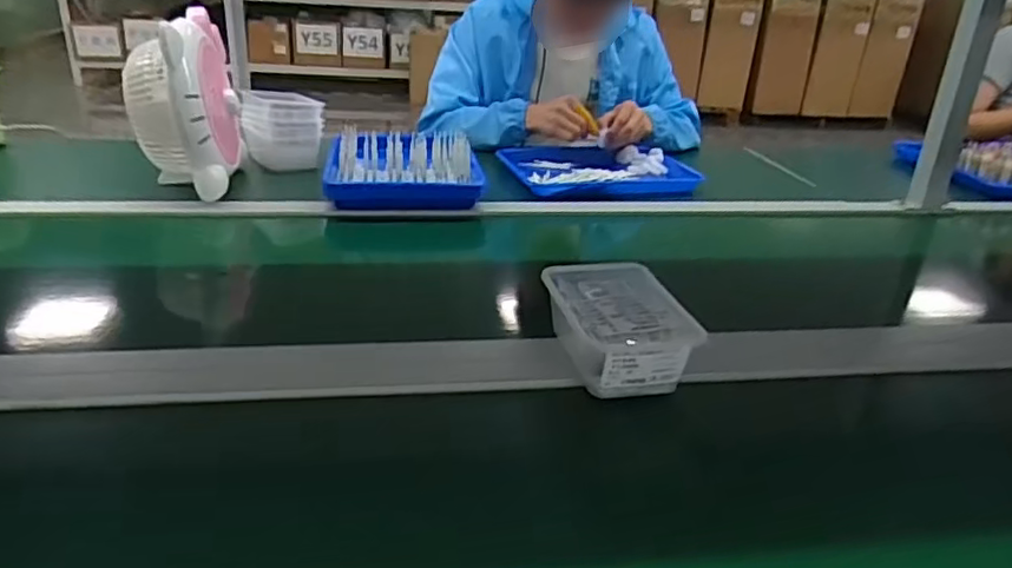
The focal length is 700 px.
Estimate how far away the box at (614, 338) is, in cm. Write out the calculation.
Endpoints: (554, 332), (707, 332)
Physical size ≈ 15.2 cm
Size in the image = 707 − 554 = 153 px
Depth = focal length × physical size ÷ size in the image = 700 × 15.2 ÷ 153 = 69.5 cm
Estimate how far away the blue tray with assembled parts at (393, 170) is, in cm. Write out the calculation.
Endpoints: (322, 174), (484, 174)
Physical size ≈ 26.1 cm
Size in the image = 484 − 322 = 162 px
Depth = focal length × physical size ÷ size in the image = 700 × 26.1 ÷ 162 = 112.8 cm
